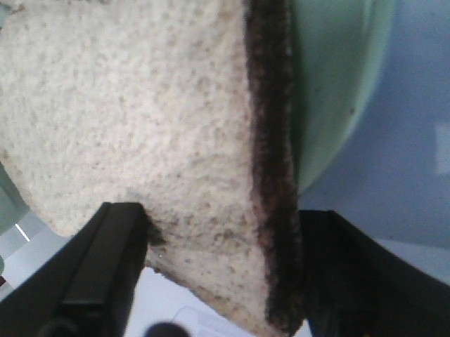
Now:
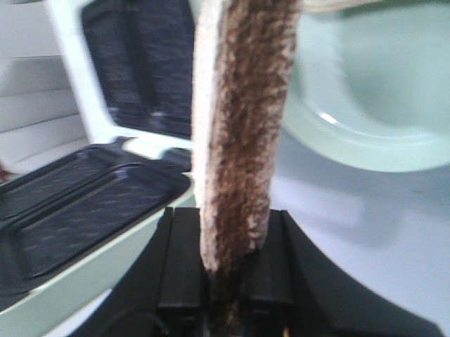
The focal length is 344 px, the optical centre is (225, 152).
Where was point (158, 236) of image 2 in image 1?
on the gripper
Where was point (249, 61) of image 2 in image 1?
moved
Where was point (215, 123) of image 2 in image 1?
moved
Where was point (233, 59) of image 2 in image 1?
moved
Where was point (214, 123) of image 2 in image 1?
moved
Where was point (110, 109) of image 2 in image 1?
out of view
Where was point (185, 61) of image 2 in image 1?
out of view
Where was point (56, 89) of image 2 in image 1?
out of view
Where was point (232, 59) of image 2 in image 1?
moved
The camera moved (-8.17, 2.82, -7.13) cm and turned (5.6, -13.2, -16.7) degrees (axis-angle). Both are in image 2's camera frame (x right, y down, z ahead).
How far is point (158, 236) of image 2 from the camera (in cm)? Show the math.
In image 1: it moves with the camera, so can't triangulate
Estimated depth ≈ 9.4 cm
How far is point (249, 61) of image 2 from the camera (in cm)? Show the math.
In image 1: it moved, so can't triangulate
Estimated depth ≈ 6.8 cm
